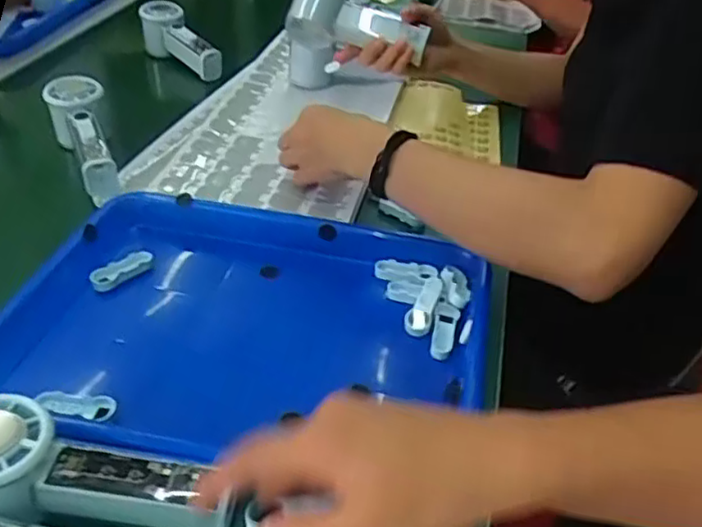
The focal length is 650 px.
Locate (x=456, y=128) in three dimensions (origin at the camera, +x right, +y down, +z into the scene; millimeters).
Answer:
(119, -152, 733)

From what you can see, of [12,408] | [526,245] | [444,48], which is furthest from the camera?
[444,48]

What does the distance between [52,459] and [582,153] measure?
55.8 centimetres

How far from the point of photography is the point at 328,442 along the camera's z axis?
0.276 metres

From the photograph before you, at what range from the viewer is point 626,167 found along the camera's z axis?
417 millimetres

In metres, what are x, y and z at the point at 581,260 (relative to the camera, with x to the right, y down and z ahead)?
(0.152, -0.002, 0.429)

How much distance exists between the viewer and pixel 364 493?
0.268 m

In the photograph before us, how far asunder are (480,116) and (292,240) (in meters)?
0.356

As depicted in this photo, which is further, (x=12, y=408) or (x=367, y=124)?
(x=367, y=124)

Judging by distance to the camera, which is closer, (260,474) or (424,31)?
(260,474)

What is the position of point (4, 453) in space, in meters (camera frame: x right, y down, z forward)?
(-0.174, 0.095, 0.327)

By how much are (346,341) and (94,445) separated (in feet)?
0.664

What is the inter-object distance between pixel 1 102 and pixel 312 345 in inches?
23.43

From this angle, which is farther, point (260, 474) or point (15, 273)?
point (15, 273)

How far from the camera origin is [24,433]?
338 millimetres

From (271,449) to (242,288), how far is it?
0.250 meters

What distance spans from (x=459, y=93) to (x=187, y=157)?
0.352m

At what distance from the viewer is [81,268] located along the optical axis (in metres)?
0.500

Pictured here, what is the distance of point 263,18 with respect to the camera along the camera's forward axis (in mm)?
1351

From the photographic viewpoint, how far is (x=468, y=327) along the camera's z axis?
46.7 centimetres

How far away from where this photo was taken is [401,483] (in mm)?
270

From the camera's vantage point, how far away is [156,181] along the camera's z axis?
0.608 meters

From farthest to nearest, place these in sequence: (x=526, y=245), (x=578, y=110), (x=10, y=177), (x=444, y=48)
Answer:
(x=10, y=177) → (x=444, y=48) → (x=578, y=110) → (x=526, y=245)
